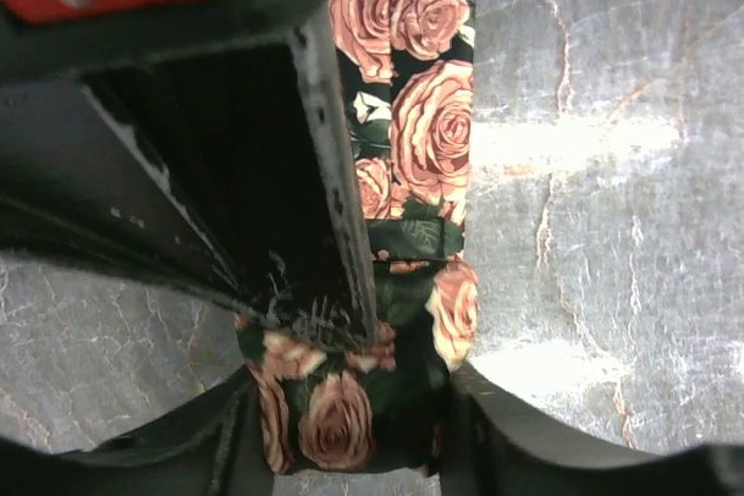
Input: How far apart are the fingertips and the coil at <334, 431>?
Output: 0.04 m.
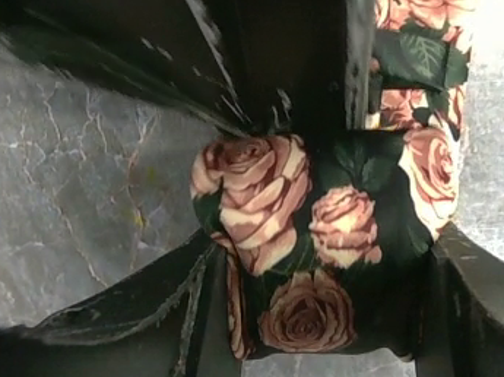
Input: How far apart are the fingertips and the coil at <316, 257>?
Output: 0.04 m.
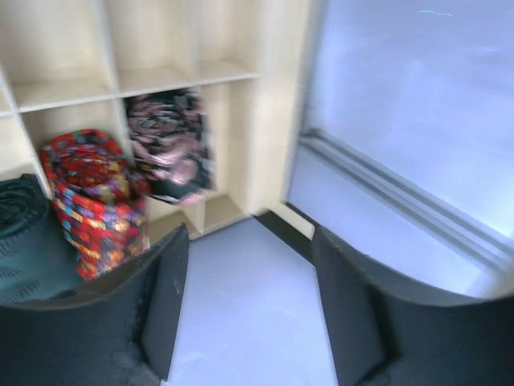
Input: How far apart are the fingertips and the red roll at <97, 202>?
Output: 0.11 m.
